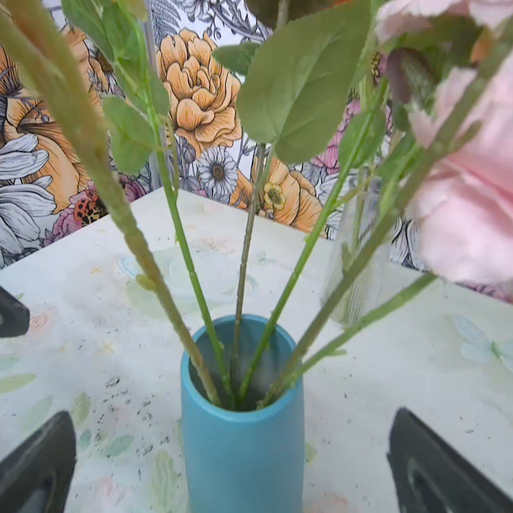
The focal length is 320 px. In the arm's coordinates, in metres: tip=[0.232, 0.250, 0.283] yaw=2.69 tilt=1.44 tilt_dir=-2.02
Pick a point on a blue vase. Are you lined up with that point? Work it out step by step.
Blue vase: at (242, 447)
Where the gripper would land if it went straight down: below the picture
Gap right in the picture: about 0.003 m
Gap up in the picture: about 0.031 m
Picture right, in the arm's axes = (cos(yaw), sin(yaw)) = (cos(2.69), sin(2.69)) = (-0.900, 0.436)
Picture up, in the arm's axes = (-sin(yaw), cos(yaw)) = (-0.436, -0.900)
Move = gap right * picture right + gap up * picture up = 0.003 * (-0.900, 0.436) + 0.031 * (-0.436, -0.900) = (-0.016, -0.027) m
Target = tip + move = (0.232, 0.250) + (-0.016, -0.027) = (0.216, 0.223) m
Length of the move = sqrt((-0.016)^2 + (-0.027)^2) = 0.031 m
Lined up (within 0.02 m)? 0.031 >= 0.02, so no
